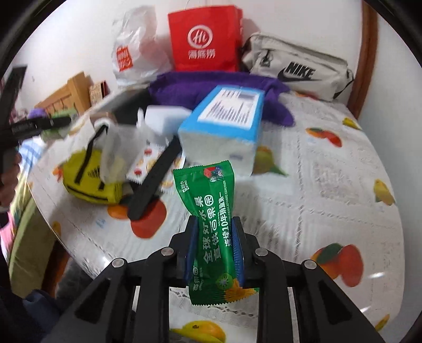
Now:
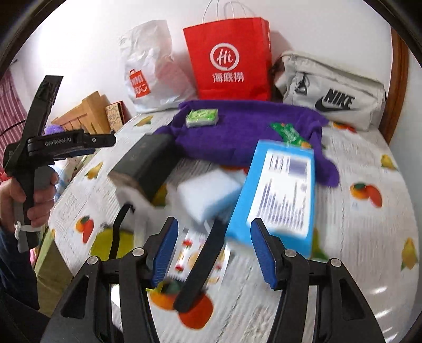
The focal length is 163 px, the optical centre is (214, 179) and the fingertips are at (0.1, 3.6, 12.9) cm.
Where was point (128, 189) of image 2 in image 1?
[105, 118]
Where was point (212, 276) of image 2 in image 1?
[168, 179]
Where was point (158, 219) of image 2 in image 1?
[126, 136]
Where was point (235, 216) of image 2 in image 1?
[189, 118]
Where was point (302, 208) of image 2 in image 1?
[246, 113]
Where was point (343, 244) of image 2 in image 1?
[300, 165]
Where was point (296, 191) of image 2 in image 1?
[242, 105]
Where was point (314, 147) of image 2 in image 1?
[269, 97]
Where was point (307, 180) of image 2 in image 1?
[254, 102]
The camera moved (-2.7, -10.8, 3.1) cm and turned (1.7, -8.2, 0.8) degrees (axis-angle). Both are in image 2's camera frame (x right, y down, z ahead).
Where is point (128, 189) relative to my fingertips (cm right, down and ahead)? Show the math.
Same point in image 1: (105, 118)
Lens distortion: too large to triangulate
Estimated depth ≈ 21.6 cm
Right of the camera ≈ -12.7 cm
Down from the camera ≈ 1.4 cm
From the fingertips = (right, down, depth) − fingertips = (-12.7, 1.4, 21.6) − (0.1, 3.6, 12.9) = (-12.8, -2.2, 8.7) cm
Between the fingers? no
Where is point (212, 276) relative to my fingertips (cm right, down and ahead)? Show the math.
Same point in image 1: (168, 179)
Lens distortion: too large to triangulate
Estimated depth ≈ 16.7 cm
Right of the camera ≈ -0.2 cm
Down from the camera ≈ 11.4 cm
From the fingertips = (right, down, depth) − fingertips = (-0.2, 11.4, 16.7) − (0.1, 3.6, 12.9) = (-0.3, 7.8, 3.8) cm
Between the fingers? no
